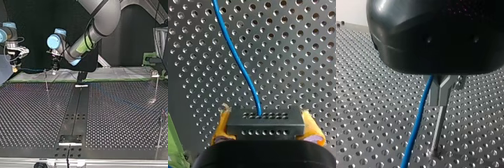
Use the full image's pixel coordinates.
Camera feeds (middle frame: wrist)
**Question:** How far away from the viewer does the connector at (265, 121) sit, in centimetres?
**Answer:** ~10.9 cm

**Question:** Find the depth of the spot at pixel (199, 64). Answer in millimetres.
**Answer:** ~330 mm

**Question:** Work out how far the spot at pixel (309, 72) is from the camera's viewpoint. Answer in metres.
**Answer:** ~0.310 m

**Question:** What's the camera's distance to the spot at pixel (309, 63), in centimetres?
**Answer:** ~30.3 cm

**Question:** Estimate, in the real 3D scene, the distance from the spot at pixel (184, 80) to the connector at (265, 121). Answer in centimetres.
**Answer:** ~26.8 cm

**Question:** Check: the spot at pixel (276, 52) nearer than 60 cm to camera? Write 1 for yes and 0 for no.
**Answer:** 1

